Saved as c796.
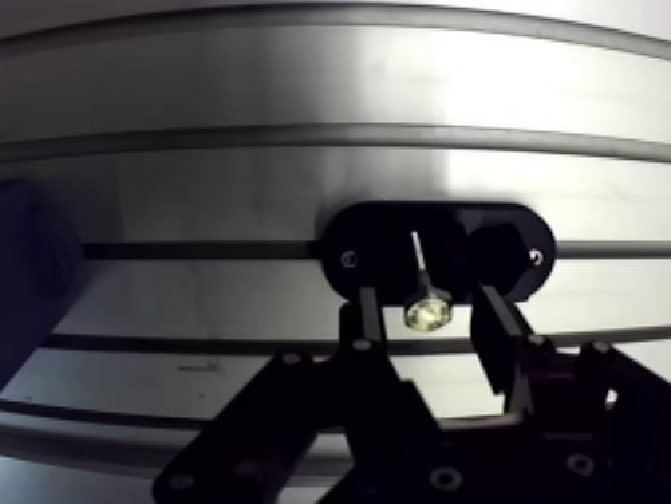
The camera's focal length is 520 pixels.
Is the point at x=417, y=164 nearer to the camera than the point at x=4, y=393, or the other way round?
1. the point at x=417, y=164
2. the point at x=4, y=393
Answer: 1
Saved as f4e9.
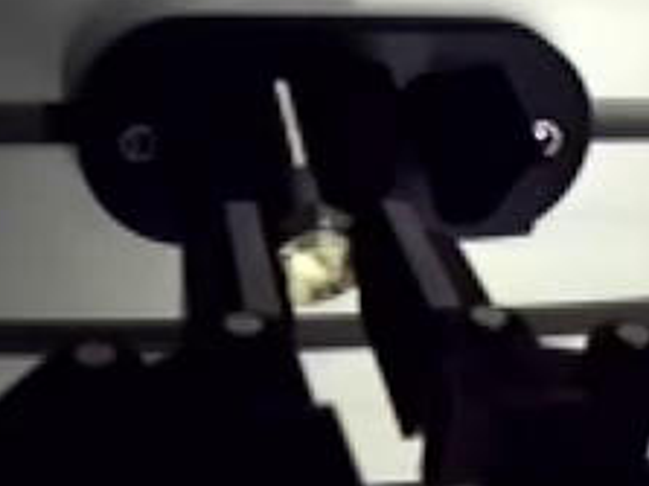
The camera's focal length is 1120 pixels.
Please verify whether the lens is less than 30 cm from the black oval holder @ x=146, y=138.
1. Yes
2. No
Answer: 1
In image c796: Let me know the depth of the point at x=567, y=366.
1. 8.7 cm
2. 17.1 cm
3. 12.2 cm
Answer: 3
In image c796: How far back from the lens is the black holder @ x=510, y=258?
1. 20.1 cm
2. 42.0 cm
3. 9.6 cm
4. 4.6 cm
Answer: 1
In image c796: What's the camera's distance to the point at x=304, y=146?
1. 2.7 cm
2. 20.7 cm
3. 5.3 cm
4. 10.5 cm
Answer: 2
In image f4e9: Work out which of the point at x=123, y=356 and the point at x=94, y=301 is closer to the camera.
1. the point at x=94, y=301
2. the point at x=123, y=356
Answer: 2
